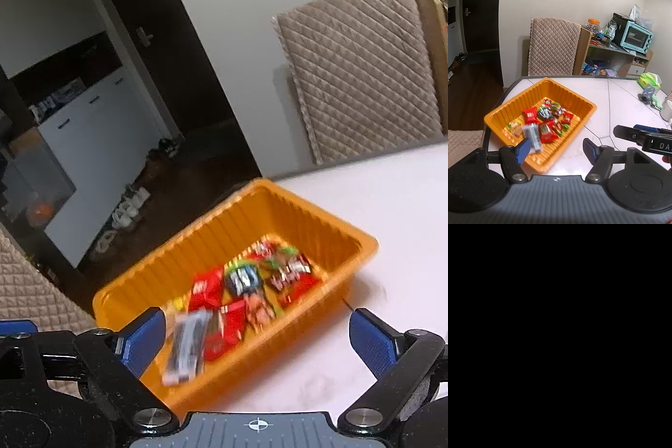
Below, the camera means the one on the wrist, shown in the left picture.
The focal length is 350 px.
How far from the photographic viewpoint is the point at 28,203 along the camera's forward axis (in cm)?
208.9

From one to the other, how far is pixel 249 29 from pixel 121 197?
174.1 cm

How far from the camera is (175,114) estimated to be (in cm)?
319.4

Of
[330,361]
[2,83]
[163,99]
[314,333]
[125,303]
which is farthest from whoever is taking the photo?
[163,99]

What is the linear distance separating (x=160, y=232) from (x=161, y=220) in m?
0.147

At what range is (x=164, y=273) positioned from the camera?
0.448m

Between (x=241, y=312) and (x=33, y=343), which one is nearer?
(x=33, y=343)

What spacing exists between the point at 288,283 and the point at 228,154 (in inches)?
90.31

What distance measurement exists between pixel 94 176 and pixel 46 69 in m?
0.853

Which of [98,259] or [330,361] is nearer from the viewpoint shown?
[330,361]

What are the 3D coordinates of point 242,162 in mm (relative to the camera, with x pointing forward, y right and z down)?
(2410, 124, -417)

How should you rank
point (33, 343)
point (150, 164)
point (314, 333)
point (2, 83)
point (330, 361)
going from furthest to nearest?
point (150, 164), point (2, 83), point (314, 333), point (330, 361), point (33, 343)

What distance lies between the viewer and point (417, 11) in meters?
0.784

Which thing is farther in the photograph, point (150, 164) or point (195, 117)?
point (195, 117)

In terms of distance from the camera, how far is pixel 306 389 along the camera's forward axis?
295 mm

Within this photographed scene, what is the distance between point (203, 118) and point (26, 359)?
3.215 m

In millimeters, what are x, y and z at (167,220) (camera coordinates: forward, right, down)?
(2274, -362, -25)

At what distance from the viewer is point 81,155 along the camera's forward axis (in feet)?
7.498

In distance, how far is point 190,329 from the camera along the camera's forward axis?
378 mm

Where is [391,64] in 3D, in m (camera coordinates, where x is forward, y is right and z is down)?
(0.905, 0.484, -0.478)

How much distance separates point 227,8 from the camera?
112.7cm

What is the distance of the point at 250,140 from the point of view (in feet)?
4.904

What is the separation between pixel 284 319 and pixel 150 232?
202.1 cm
